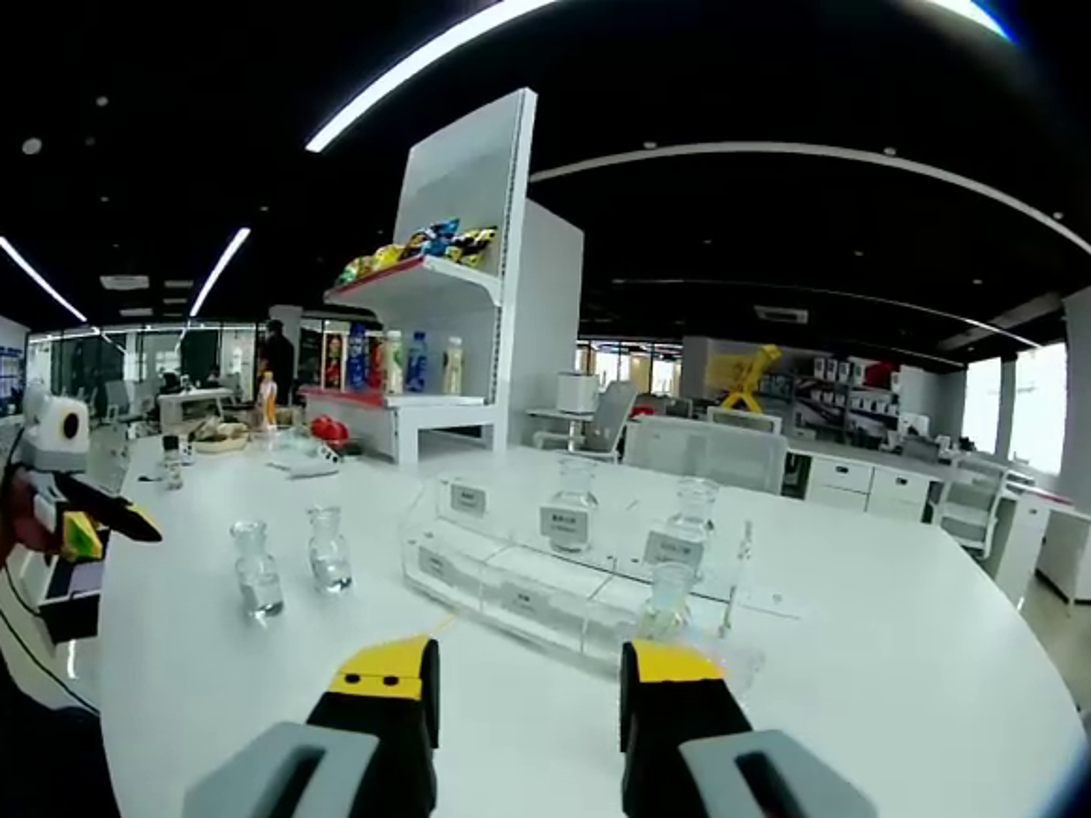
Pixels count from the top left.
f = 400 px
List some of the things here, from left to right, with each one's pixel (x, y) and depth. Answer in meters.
- clear glass bottle: [256, 572]; 0.290 m
- clear glass bottle: [328, 548]; 0.364 m
- snack bag: [386, 256]; 1.115 m
- white display shelf: [441, 288]; 1.107 m
- snack bag: [473, 245]; 1.091 m
- clear glass bottle: [574, 495]; 0.378 m
- white office chair: [600, 439]; 1.874 m
- clear glass bottle: [666, 613]; 0.285 m
- clear glass bottle: [696, 497]; 0.313 m
- white office chair: [740, 457]; 1.004 m
- white office chair: [749, 420]; 1.934 m
- white drawer cabinet: [834, 497]; 1.756 m
- white drawer cabinet: [853, 476]; 1.680 m

